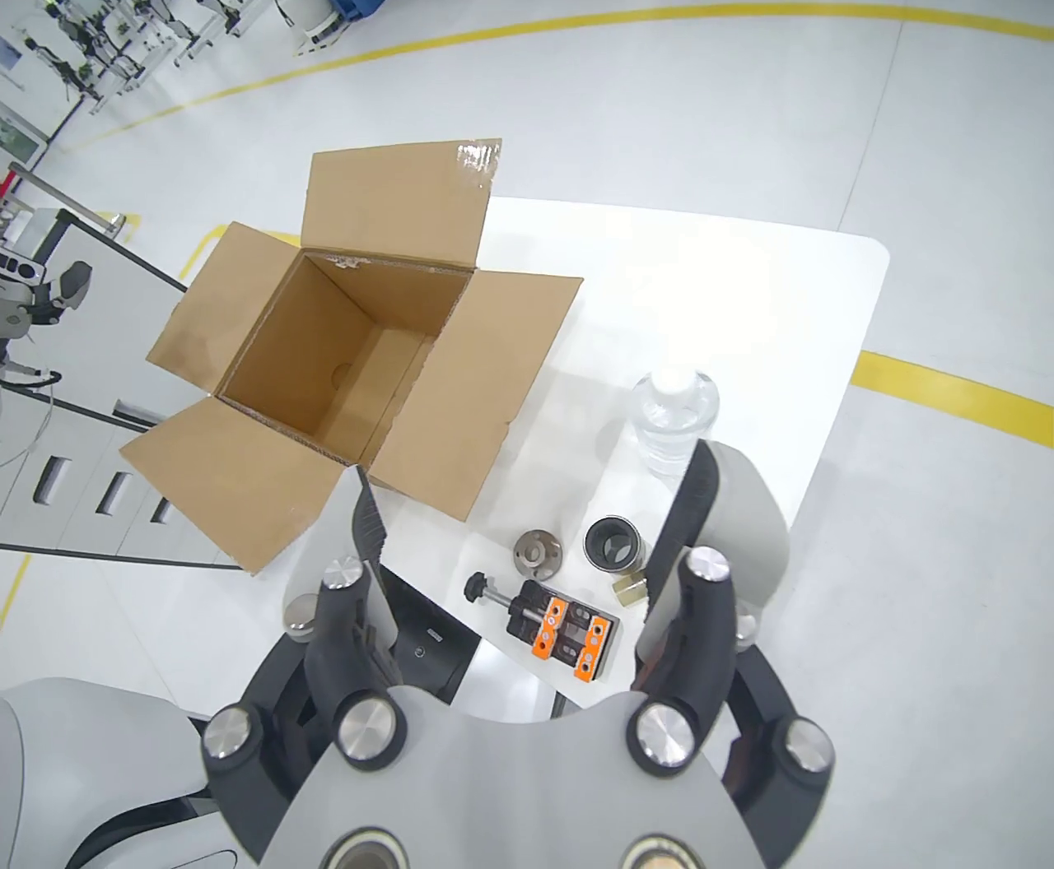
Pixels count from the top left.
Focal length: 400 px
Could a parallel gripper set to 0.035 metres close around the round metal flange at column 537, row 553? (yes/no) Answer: No.
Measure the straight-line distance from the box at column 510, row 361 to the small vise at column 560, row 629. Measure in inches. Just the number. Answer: 10.4
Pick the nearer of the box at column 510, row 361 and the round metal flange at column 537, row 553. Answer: box
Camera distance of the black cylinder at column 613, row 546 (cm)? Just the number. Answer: 38.1
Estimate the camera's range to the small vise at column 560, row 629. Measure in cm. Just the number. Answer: 39.0
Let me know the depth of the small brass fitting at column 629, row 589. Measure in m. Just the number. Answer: 0.382
